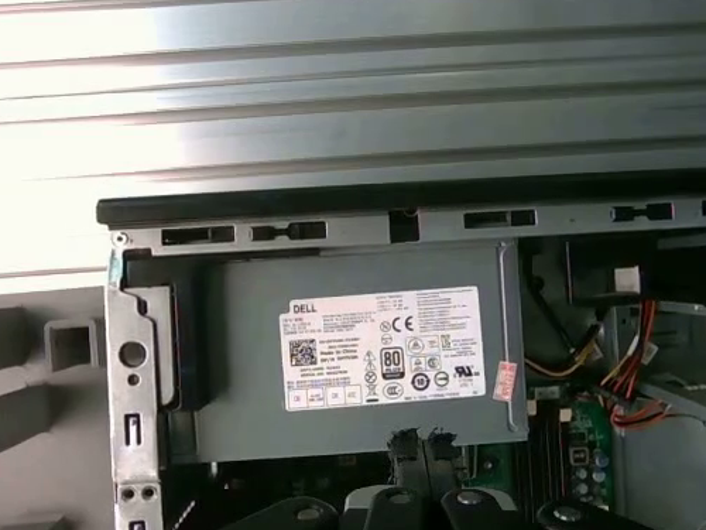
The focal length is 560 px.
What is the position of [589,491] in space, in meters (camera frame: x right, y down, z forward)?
(0.150, 0.143, 0.346)

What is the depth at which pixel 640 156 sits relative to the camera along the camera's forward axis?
1.211 ft

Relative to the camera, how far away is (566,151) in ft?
1.215

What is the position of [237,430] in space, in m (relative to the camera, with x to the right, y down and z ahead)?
(-0.044, 0.063, 0.216)

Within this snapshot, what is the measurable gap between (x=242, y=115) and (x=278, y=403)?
0.743ft

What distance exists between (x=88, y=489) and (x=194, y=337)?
0.233 meters

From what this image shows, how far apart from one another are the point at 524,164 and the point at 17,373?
14.19 inches

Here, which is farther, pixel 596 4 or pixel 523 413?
pixel 596 4

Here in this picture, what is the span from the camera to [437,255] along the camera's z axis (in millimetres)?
215

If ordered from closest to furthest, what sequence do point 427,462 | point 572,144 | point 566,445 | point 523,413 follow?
1. point 427,462
2. point 523,413
3. point 566,445
4. point 572,144

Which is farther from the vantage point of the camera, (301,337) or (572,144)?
(572,144)

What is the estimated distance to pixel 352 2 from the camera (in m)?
0.375

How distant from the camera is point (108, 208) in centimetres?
20.3

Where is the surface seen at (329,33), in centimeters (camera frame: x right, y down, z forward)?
(-1.6, -15.6, 37.5)

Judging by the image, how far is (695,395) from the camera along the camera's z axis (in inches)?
11.45

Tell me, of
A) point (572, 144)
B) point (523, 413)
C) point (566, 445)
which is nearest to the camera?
point (523, 413)

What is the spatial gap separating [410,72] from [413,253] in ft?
0.666

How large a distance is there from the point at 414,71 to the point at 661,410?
0.883ft

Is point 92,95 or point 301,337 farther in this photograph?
point 92,95

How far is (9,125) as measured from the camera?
0.380 meters

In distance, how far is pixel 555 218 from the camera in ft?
0.672

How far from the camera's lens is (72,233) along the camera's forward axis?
379 mm

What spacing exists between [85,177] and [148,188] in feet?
0.141
